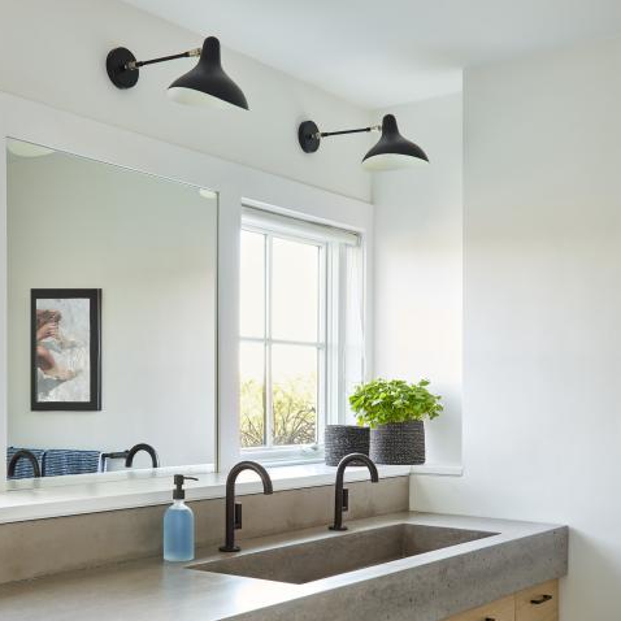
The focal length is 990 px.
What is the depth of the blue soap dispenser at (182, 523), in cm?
252.9
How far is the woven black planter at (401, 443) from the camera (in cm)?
353.5
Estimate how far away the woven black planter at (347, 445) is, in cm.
357.6
